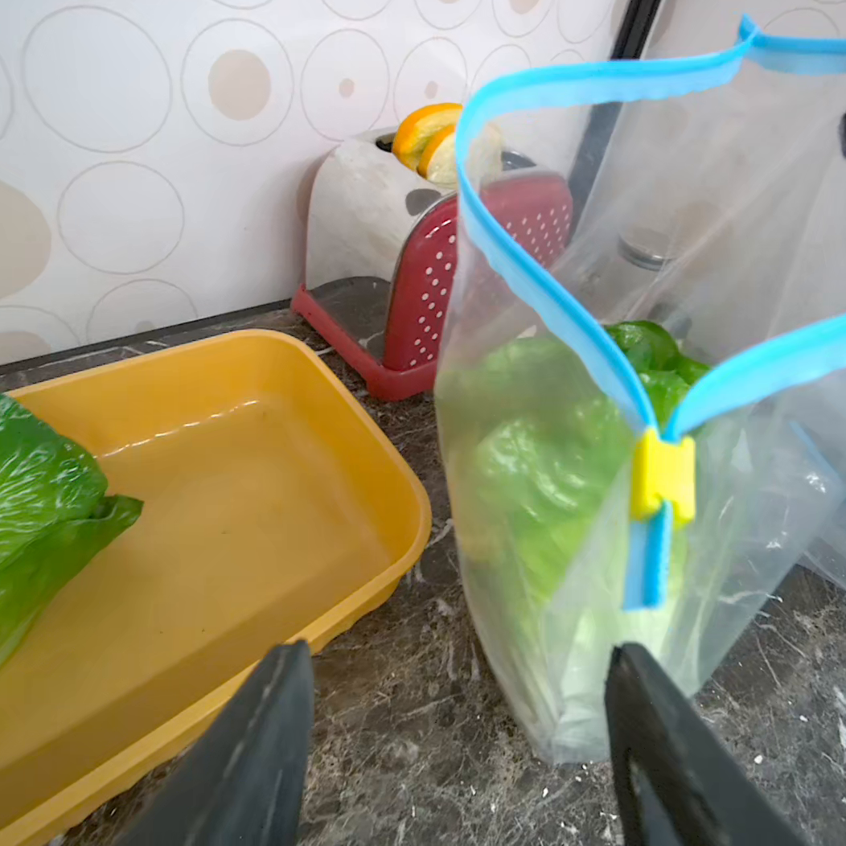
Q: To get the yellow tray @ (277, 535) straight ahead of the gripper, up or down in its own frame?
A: down
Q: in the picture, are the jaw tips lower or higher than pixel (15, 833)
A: higher
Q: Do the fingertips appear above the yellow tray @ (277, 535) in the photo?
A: no
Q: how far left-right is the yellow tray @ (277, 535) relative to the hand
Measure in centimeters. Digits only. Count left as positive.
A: 13.3
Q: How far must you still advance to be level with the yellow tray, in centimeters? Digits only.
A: 24.4
